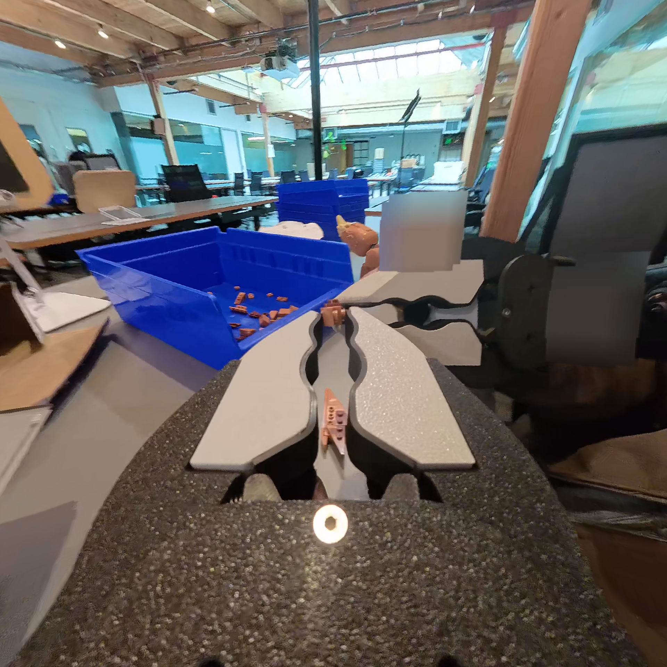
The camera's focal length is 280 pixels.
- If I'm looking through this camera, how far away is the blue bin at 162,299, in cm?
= 28.5
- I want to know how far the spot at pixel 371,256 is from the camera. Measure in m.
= 0.481
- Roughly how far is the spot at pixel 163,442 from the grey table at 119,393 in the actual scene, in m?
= 0.271
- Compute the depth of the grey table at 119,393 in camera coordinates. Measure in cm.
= 27.6
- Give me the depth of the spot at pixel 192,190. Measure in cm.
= 300.7
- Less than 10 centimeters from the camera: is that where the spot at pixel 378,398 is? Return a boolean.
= True
